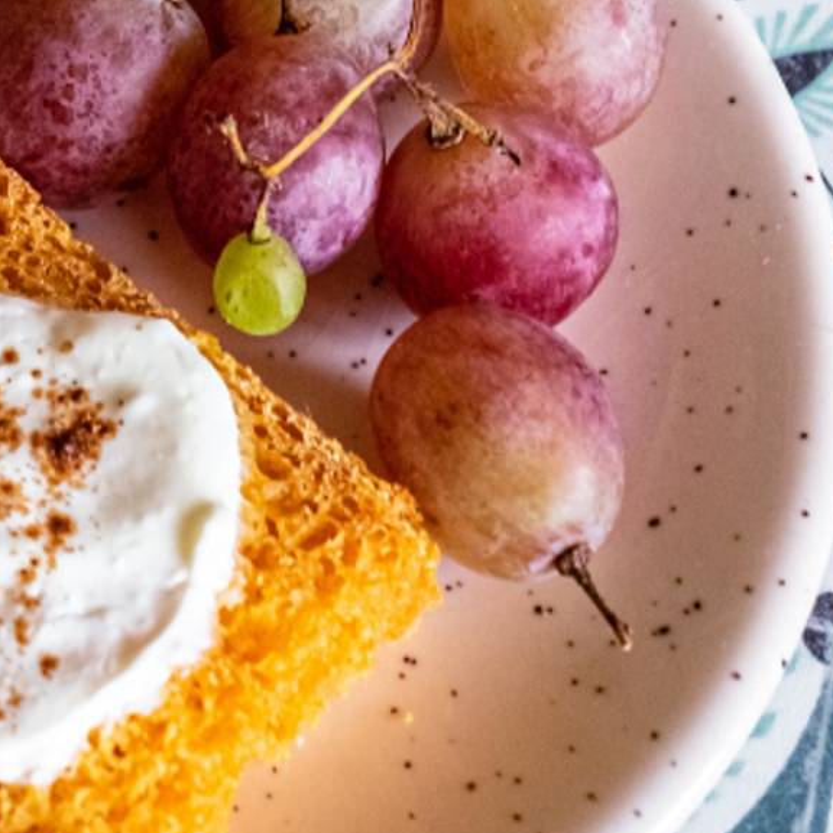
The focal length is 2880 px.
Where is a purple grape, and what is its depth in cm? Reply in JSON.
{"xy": [501, 441], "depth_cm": 29.0}
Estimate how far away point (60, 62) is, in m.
0.304
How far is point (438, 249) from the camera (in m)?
0.303
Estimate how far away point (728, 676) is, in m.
0.297
